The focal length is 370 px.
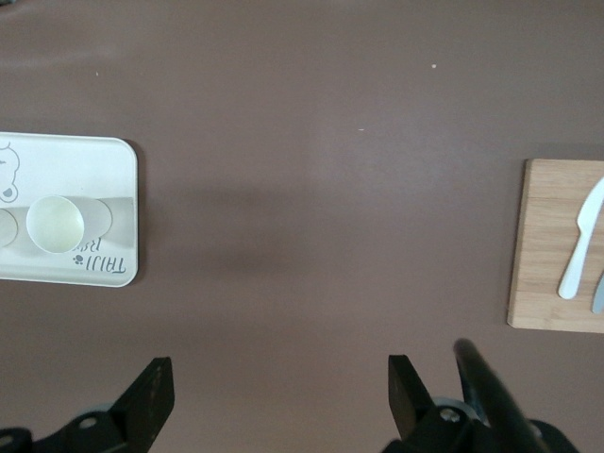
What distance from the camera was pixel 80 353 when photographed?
578 mm

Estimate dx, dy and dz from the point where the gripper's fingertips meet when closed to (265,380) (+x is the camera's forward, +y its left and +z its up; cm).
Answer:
(40.1, 4.9, -17.7)

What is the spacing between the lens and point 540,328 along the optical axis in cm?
51.7

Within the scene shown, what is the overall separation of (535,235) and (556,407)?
0.882ft

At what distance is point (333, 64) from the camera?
0.499m

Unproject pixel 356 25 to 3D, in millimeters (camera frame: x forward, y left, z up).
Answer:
(491, -71, 274)

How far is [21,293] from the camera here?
570 millimetres

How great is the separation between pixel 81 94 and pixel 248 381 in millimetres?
494

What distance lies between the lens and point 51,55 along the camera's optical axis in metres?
0.518

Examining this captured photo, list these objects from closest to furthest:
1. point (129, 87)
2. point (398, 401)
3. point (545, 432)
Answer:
point (545, 432) → point (398, 401) → point (129, 87)

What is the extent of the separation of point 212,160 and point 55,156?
23.8cm

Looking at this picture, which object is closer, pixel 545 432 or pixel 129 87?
pixel 545 432

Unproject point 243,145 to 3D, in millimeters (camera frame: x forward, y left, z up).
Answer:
(520, 85, 117)

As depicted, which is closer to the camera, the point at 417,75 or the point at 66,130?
the point at 417,75

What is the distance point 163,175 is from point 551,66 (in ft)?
1.822

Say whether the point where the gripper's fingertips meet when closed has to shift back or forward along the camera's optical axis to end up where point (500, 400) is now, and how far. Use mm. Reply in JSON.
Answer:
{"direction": "back", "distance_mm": 56}

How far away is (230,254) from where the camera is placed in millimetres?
542

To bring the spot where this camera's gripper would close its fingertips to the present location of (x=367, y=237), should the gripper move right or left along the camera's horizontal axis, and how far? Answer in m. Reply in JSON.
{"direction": "right", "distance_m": 0.102}

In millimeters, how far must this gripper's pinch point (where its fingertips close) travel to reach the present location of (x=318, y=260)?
373

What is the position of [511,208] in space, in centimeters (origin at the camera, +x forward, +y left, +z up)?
(51.0, -29.1, 2.8)

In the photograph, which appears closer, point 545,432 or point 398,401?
point 545,432

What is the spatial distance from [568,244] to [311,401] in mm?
435

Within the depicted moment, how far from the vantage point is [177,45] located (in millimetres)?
507

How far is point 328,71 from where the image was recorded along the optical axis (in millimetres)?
500

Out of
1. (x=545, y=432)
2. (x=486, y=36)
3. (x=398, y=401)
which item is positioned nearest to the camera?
(x=545, y=432)

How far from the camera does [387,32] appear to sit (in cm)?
49.0
